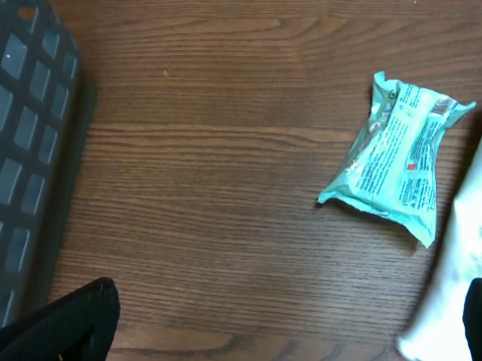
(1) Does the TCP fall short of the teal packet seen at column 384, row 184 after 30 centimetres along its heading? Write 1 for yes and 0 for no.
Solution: 0
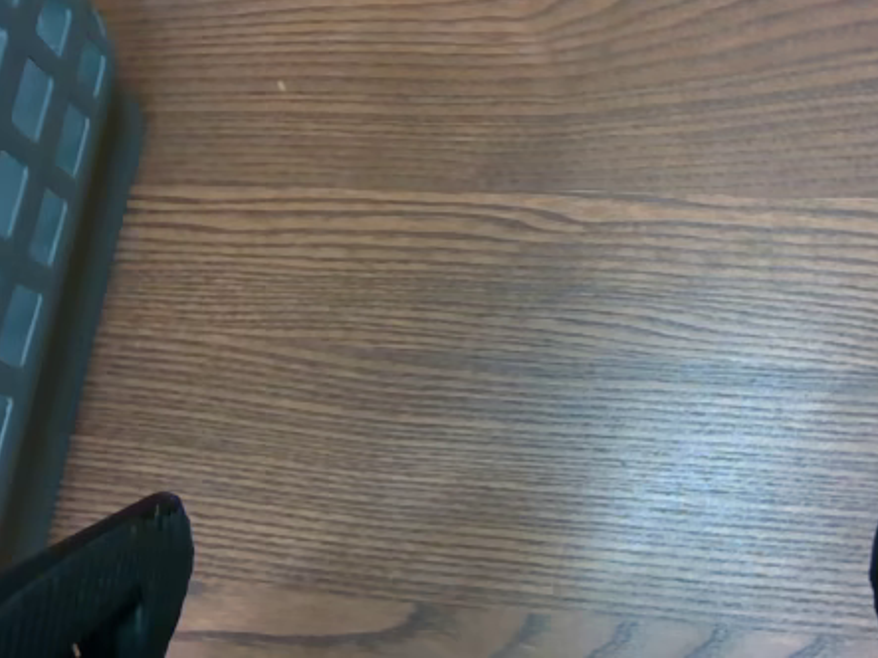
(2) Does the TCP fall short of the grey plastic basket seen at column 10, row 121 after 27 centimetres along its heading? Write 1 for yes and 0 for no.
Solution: 0
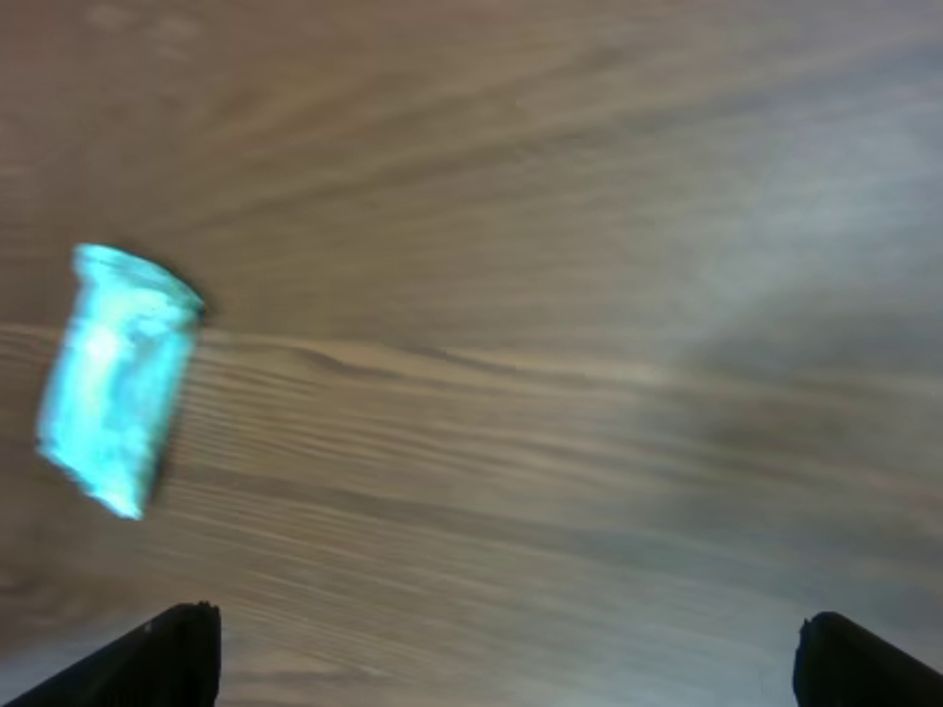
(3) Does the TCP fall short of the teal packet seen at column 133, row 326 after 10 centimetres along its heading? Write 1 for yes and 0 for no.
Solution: 1
